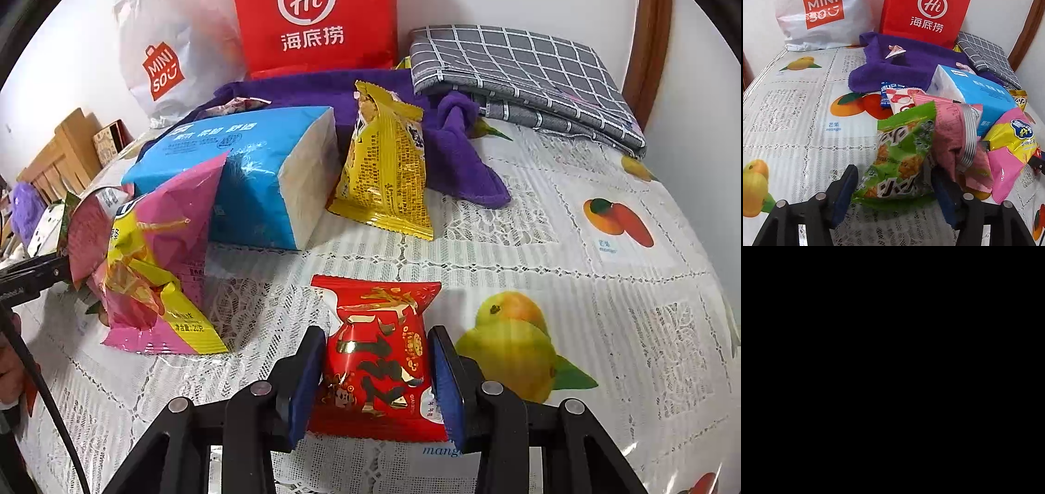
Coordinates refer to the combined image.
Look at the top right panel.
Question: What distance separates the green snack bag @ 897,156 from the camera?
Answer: Around 8.9cm.

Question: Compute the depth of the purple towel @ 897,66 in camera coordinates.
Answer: Its depth is about 19.5cm.

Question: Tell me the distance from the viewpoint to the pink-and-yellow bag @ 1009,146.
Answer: About 12.6cm from the camera.

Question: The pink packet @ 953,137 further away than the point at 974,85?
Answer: No.

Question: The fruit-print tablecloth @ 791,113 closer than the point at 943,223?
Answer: No.

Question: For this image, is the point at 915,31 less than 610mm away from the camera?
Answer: Yes.

